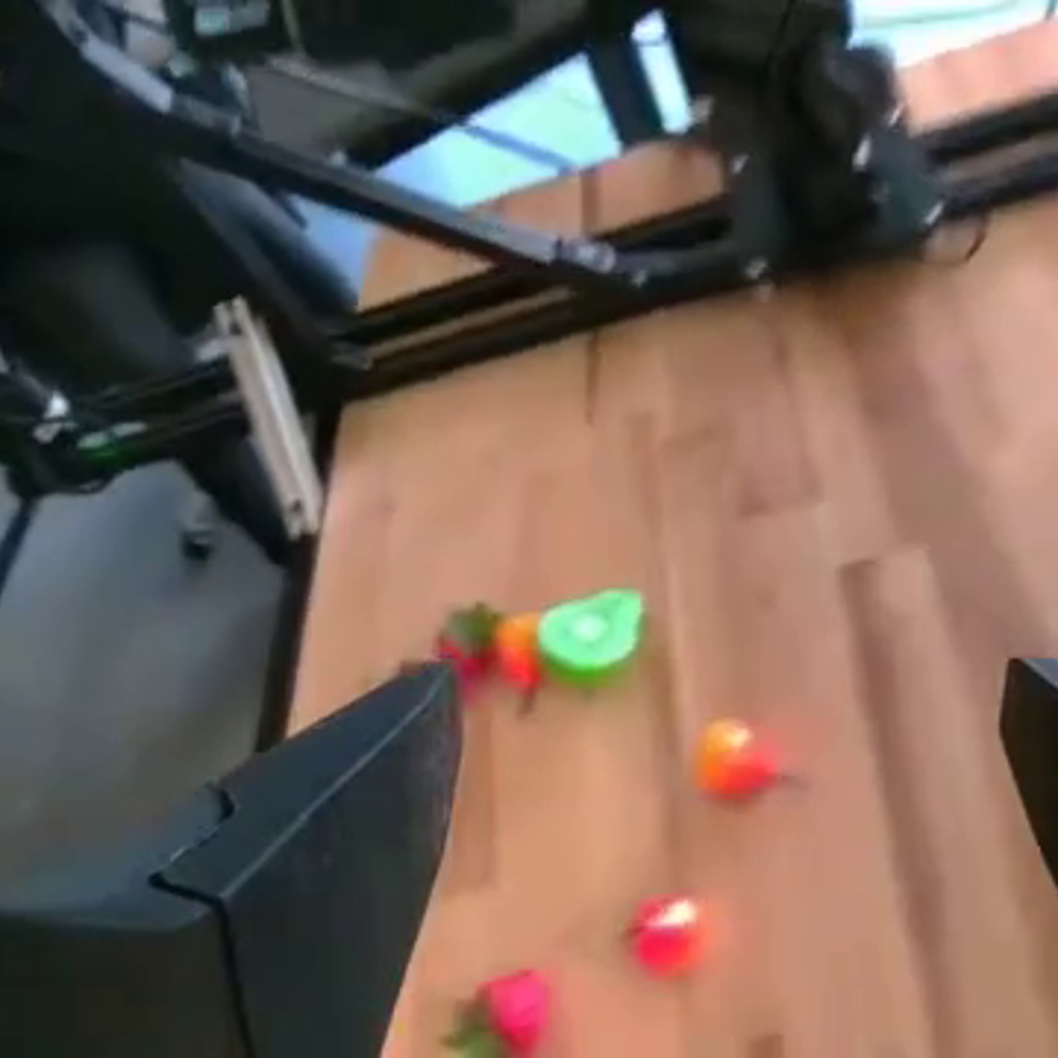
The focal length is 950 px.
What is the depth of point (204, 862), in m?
0.06
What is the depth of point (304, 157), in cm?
52.5
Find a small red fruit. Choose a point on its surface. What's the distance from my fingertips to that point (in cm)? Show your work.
Where the fingertips would meet: pixel (751, 691), depth ≈ 10.9 cm
Small red fruit: pixel (671, 924), depth ≈ 38.7 cm
Forward = object depth - fingertip depth = 38.7 - 10.9 = 27.8 cm
Right of the fingertips ≈ -0.5 cm
Down from the fingertips ≈ 14.3 cm
Straight-line distance = √(forward² + right² + down²) = √(27.8² + (-0.5)² + 14.3²) = 31.3 cm
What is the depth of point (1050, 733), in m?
0.10
